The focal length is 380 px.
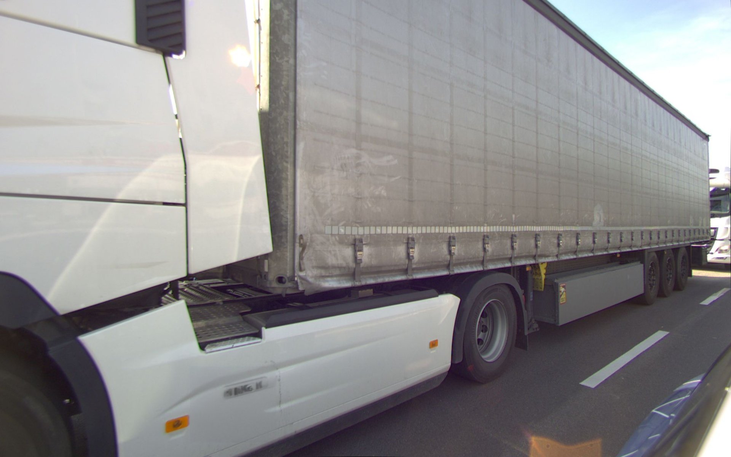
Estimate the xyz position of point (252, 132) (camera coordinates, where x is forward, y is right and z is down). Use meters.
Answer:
(2.07, -0.59, -0.48)

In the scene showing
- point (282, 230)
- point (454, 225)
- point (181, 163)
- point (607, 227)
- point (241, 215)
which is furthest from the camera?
point (607, 227)

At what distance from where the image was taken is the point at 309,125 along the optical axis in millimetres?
2328

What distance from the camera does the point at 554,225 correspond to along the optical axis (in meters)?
4.41

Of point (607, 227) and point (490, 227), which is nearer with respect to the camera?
point (490, 227)

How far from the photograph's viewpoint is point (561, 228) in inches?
177

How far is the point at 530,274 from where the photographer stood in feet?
15.4

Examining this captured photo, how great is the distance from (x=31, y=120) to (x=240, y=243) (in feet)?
3.26

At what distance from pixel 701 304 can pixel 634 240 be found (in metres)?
2.50

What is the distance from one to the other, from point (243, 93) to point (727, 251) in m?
16.9

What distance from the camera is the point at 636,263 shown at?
6541 millimetres

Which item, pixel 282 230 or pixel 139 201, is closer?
pixel 139 201

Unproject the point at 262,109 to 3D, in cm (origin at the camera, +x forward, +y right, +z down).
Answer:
(210, -55, -61)

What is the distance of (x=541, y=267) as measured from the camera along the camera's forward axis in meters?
4.76

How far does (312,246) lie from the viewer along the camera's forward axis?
91.1 inches

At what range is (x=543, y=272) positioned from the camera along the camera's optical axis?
5.51m

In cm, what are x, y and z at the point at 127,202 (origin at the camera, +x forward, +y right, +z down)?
(173, -106, -9)

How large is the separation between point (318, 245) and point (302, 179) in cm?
41

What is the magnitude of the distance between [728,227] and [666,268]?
25.6 ft

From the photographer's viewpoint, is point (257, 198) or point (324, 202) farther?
point (324, 202)

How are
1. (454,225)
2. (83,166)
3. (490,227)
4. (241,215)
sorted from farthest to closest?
(490,227) > (454,225) > (241,215) > (83,166)

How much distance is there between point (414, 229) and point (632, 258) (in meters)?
6.36

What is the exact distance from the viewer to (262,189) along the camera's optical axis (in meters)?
2.11
